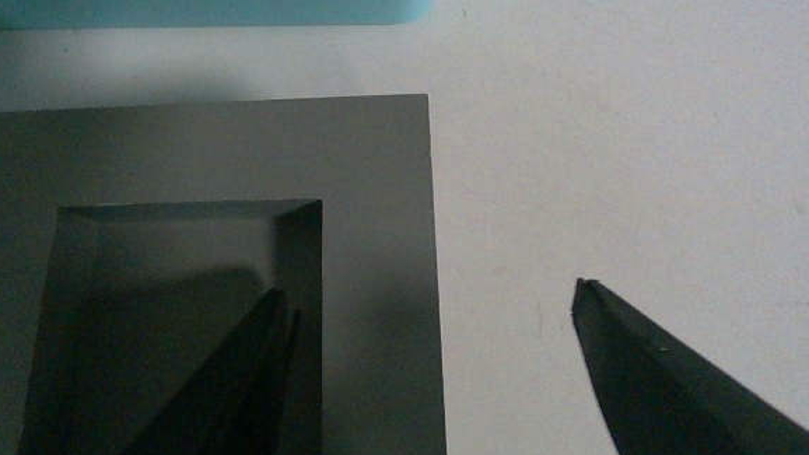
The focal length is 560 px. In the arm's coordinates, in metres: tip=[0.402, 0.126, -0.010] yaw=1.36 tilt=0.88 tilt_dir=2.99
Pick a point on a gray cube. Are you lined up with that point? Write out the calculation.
Gray cube: pixel (375, 154)
Where the gripper would land if it went straight down: (405, 299)
Error right in the image ≈ -0.005 m
Error up in the image ≈ 0.023 m
Image right, in the arm's axes = (cos(yaw), sin(yaw)) = (cos(1.36), sin(1.36)) = (0.209, 0.978)
Image up, in the arm's axes = (-sin(yaw), cos(yaw)) = (-0.978, 0.209)
Move = error right · image right + error up · image up = -0.005 · (0.209, 0.978) + 0.023 · (-0.978, 0.209) = (-0.024, 0.000) m
Target = tip + move = (0.402, 0.126) + (-0.024, 0.000) = (0.378, 0.126) m
Distance to move = √((-0.024)² + 0.000²) = 0.024 m
Lined up (within 0.02 m)? 0.024 ≥ 0.02, so no
